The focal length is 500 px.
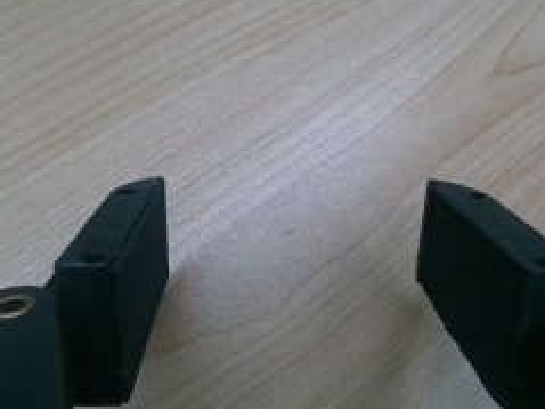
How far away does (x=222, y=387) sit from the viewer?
102 millimetres

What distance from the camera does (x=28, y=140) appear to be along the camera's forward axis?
0.423ft

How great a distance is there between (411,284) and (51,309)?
0.080 metres

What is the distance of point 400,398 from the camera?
10.3 centimetres

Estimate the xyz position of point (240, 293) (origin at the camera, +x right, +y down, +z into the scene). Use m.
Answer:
(-0.007, 0.020, 0.112)

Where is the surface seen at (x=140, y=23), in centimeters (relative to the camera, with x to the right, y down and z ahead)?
(-4.2, -5.7, 15.3)

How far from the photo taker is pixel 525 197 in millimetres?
128

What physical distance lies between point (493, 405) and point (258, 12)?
126mm

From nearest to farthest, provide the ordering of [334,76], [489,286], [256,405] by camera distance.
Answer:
[489,286]
[256,405]
[334,76]

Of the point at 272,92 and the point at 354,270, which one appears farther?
the point at 272,92

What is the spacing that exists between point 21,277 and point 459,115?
0.397 feet

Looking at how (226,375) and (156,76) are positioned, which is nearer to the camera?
(226,375)

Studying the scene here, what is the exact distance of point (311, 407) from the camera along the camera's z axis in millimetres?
101

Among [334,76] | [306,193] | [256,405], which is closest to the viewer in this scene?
[256,405]

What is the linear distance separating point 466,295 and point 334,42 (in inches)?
3.77

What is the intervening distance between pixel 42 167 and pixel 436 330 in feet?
0.338

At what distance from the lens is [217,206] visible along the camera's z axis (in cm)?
12.2

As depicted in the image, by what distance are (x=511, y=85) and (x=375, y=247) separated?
0.231 feet

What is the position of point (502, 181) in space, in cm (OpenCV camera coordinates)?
(5.9, -0.6, 13.0)

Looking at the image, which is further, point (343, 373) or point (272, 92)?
point (272, 92)

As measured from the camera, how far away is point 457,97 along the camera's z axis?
0.144 m

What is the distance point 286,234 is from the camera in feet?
0.393

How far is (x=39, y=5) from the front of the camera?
155 millimetres
